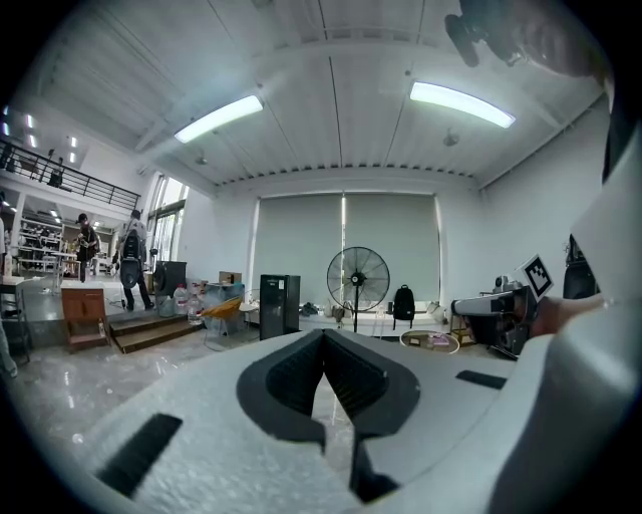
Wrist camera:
point (364, 304) camera range - 185 centimeters
distance camera to point (216, 210) - 299 centimeters
estimated 3D distance, point (258, 148) to point (226, 293) - 231 centimeters
sensor-to-point (226, 293) distance - 213 centimeters
nearer item, point (287, 264) vs point (258, 148) - point (258, 148)
depth reading for point (456, 233) - 206 centimeters
distance from camera to point (427, 237) - 233 centimeters
